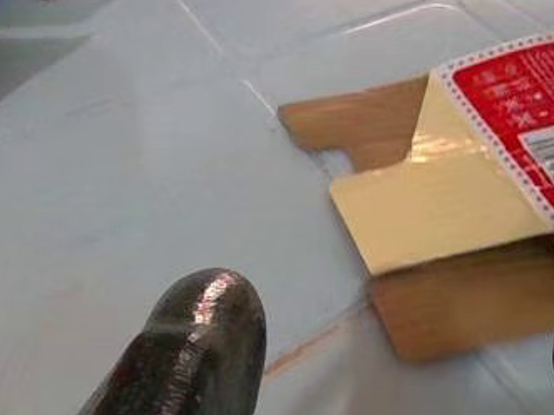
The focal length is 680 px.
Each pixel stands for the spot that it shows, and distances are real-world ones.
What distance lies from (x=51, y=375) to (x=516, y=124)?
14.6 cm

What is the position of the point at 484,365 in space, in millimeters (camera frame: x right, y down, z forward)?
(47, 36, 150)

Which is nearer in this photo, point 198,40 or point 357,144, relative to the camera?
point 357,144

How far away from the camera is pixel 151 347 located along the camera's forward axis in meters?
0.08

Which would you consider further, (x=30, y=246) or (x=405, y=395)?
(x=30, y=246)

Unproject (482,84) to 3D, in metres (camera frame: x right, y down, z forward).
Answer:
(0.067, -0.040, 0.218)

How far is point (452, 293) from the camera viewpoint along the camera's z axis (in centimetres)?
16.5

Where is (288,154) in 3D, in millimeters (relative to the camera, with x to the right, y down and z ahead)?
(4, -16, 205)

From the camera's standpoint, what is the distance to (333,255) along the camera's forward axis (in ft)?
0.57

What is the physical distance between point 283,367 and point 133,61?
5.27 inches

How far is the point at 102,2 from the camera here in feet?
0.89

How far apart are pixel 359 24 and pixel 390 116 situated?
67mm

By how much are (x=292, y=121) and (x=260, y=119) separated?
1.0 centimetres

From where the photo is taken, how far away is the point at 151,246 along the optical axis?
0.18 m

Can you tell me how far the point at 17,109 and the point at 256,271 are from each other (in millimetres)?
98

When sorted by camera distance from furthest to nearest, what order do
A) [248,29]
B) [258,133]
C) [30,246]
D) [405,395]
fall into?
[248,29], [258,133], [30,246], [405,395]

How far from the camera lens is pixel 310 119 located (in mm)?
215

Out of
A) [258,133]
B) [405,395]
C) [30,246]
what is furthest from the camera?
[258,133]

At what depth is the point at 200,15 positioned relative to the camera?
0.27 meters

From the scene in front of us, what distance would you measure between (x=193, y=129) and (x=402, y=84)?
0.240 feet

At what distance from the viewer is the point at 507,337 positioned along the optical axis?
0.16 m

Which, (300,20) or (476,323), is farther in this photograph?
(300,20)

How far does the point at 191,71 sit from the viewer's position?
0.24m
